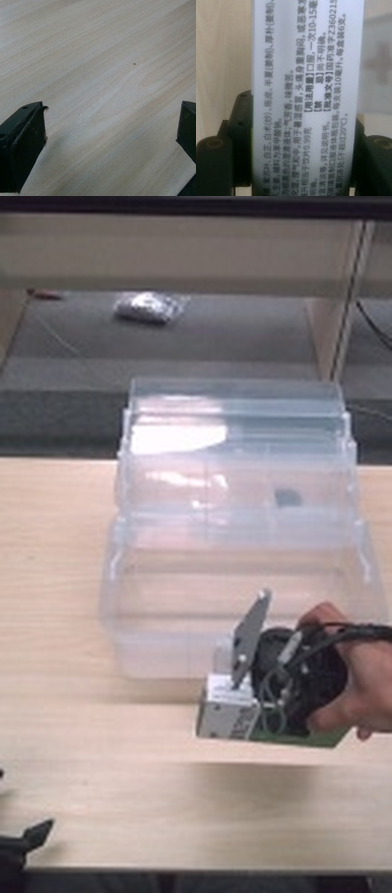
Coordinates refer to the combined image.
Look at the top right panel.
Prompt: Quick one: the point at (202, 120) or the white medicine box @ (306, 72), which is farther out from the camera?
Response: That's the point at (202, 120).

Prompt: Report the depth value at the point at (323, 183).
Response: Estimated at 7.4 centimeters.

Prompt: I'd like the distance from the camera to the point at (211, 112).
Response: Looks like 21.0 centimeters.

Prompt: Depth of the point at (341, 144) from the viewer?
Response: Somewhere near 7.2 centimeters.

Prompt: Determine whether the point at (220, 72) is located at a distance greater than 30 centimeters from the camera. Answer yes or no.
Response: No

